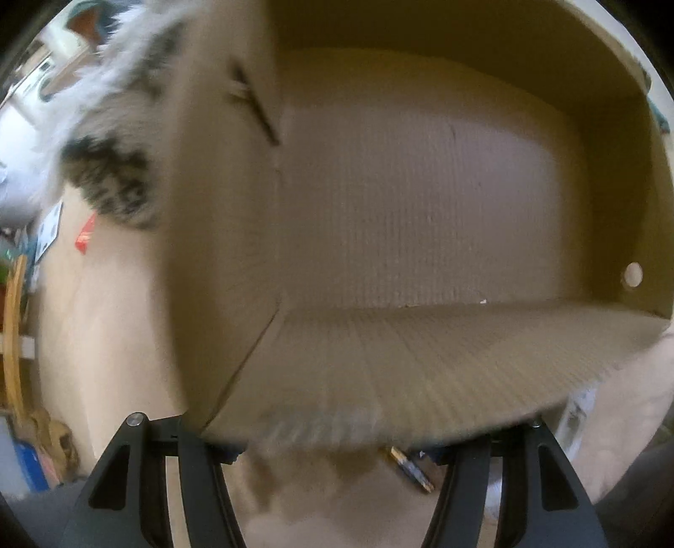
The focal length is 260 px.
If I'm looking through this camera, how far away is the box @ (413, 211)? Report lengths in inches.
5.1 inches
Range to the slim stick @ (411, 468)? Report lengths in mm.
109 millimetres
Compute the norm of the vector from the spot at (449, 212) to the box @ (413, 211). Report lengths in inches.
0.9 inches
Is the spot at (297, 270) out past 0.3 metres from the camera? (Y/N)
N
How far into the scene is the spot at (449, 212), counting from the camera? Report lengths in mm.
129 millimetres
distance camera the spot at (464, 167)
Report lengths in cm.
12.5 centimetres
